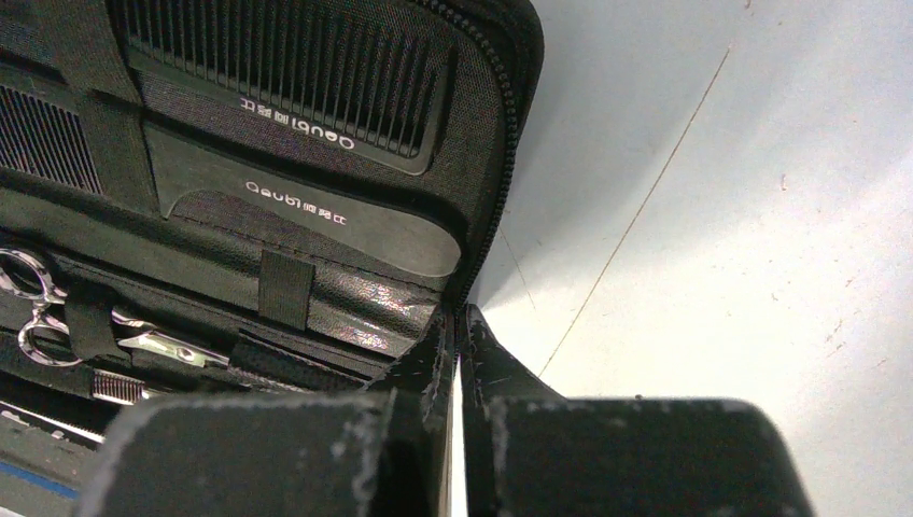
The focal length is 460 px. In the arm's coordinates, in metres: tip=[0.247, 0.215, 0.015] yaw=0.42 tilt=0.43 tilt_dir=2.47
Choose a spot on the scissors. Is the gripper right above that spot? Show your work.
Scissors: pixel (39, 291)
Where the gripper would land: (461, 306)
Error right in the image ≈ -0.160 m
Error up in the image ≈ -0.007 m (as if seen from straight overhead; perspective puts the point's pixel above the landing spot)
Image right, in the arm's axes = (cos(yaw), sin(yaw)) = (cos(0.42), sin(0.42)) = (0.913, 0.408)
Image up, in the arm's axes = (-sin(yaw), cos(yaw)) = (-0.408, 0.913)
Move = error right × image right + error up × image up = -0.160 × (0.913, 0.408) + (-0.007) × (-0.408, 0.913) = (-0.143, -0.072) m
Target = tip + move = (0.247, 0.215) + (-0.143, -0.072) = (0.104, 0.143) m
Length of the move = √((-0.143)² + (-0.072)²) = 0.160 m
Lined up (within 0.02 m)? 0.160 ≥ 0.02, so no
